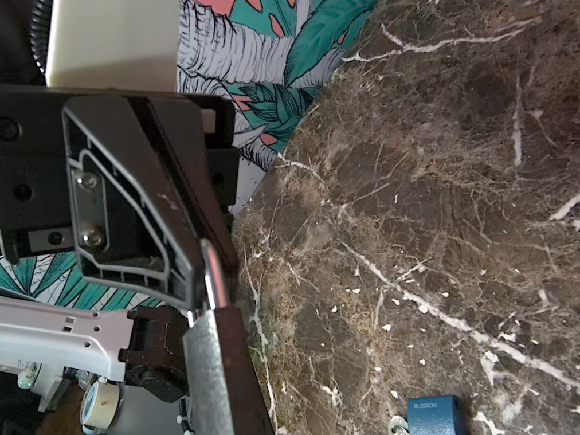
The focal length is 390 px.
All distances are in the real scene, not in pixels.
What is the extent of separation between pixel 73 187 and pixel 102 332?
0.307 meters

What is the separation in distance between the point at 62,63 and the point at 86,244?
0.207 feet

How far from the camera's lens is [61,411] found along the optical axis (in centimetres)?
114.2

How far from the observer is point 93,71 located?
0.144 metres

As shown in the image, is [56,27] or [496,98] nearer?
[56,27]

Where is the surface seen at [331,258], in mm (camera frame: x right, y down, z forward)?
(44, 47, 447)

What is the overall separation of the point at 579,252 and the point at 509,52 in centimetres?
19.7

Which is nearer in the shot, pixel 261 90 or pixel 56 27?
pixel 56 27

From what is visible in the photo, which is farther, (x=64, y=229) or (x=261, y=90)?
(x=261, y=90)

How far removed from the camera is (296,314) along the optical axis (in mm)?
449

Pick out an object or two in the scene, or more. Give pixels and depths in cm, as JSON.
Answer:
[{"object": "key", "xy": [399, 431], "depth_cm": 29.3}]

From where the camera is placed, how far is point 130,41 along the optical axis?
14.6 cm

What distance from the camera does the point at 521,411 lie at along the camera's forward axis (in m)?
0.250

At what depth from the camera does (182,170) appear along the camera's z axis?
11.9 centimetres

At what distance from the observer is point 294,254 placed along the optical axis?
19.80 inches

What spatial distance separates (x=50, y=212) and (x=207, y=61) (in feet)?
1.737

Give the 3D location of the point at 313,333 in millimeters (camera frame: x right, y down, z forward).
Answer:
(23, 120, 415)

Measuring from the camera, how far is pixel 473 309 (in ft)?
0.994
